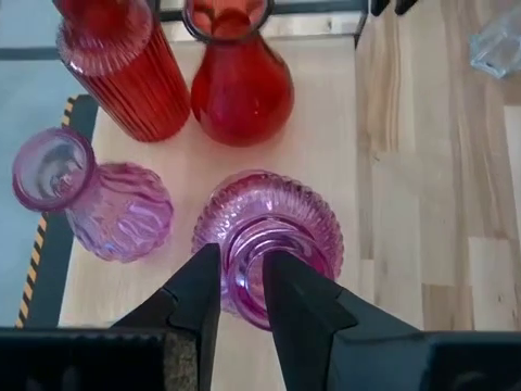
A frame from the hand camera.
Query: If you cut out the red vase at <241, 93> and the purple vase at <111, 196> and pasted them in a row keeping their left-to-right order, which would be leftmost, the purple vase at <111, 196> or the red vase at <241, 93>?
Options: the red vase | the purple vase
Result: the purple vase
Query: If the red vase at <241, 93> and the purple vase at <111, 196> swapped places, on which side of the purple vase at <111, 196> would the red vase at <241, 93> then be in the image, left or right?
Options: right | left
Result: left
